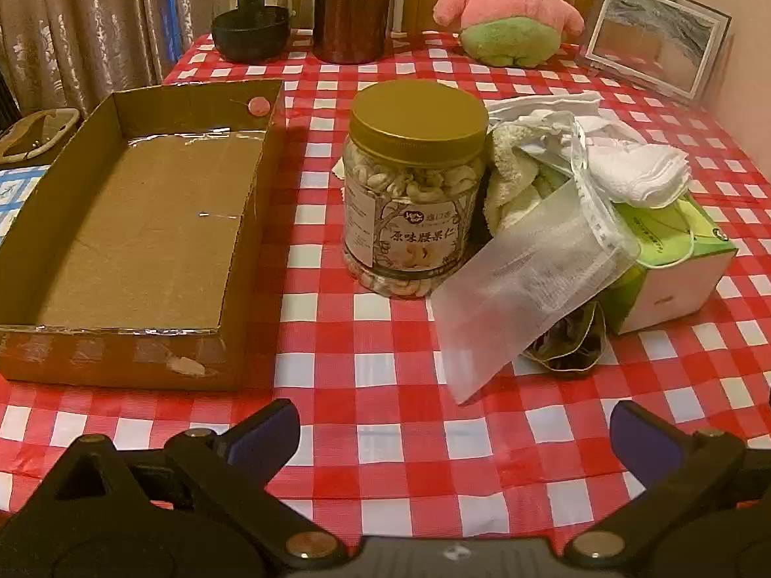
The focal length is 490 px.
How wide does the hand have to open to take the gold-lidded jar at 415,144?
3.6 in
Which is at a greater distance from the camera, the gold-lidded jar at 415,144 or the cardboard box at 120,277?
the cardboard box
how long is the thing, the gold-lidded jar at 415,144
6.5 in
